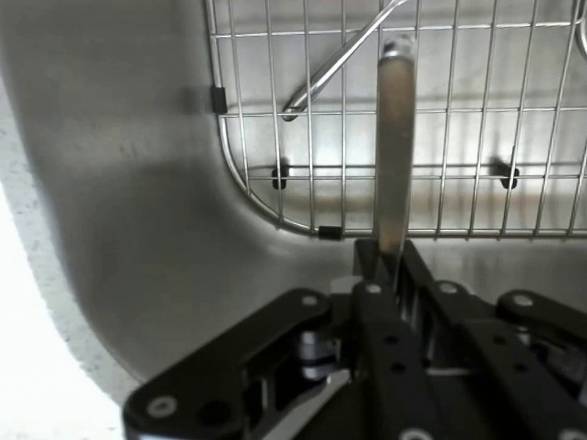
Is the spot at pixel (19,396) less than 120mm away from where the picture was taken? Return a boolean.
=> False
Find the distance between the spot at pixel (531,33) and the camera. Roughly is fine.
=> About 321mm.
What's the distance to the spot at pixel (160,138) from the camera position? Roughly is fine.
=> About 284mm.
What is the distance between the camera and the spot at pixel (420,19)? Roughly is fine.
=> About 339mm.
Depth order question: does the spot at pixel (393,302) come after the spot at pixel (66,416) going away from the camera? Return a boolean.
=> False
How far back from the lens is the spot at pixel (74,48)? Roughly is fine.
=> About 201mm.
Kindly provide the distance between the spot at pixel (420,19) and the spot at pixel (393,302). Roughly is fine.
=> About 288mm.
